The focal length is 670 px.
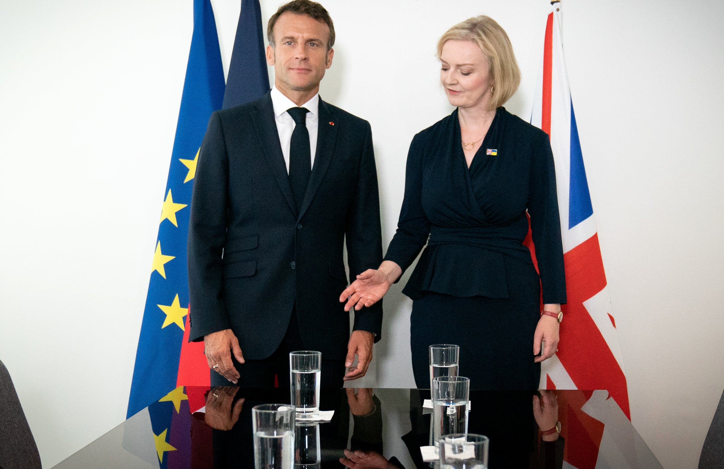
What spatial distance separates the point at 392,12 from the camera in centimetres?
309

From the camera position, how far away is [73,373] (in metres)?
3.19

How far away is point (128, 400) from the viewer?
10.4ft

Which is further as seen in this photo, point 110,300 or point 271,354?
point 110,300

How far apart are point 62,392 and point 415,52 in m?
2.27

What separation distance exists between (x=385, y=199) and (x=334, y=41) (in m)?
0.76

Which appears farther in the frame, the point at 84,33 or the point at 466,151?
the point at 84,33

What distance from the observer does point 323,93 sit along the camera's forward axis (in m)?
3.12

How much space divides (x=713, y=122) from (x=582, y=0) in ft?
2.65

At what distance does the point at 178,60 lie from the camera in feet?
10.4

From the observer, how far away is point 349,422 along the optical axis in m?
1.52

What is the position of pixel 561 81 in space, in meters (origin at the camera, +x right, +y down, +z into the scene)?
(0.87, -0.67, 2.92)

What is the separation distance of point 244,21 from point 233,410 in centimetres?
194

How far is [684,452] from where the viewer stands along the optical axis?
304cm

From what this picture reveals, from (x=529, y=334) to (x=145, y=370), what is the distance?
1658 mm

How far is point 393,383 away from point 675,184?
1.57 metres

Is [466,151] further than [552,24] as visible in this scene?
No

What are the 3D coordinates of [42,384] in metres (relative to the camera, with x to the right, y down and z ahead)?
(-1.49, 0.70, 3.19)

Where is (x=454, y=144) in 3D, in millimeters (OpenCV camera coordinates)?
(337, -328, 2452)

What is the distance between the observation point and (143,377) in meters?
2.94

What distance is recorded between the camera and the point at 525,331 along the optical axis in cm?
230
